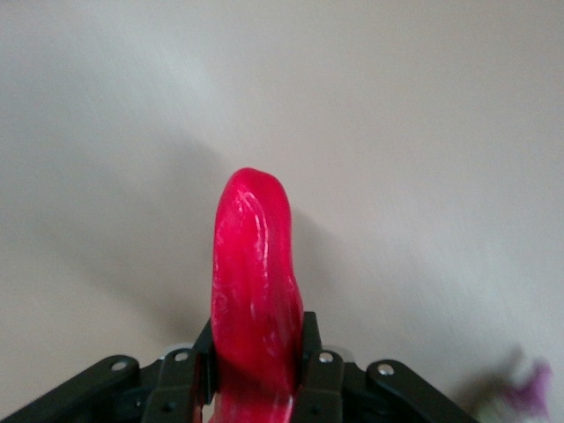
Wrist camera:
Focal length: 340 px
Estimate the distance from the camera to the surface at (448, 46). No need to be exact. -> 0.21 m
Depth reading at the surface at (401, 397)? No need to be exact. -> 0.10 m
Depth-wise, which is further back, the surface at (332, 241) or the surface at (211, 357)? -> the surface at (332, 241)
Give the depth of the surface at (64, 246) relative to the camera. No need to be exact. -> 0.22 m
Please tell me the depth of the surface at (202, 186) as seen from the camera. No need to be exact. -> 0.21 m
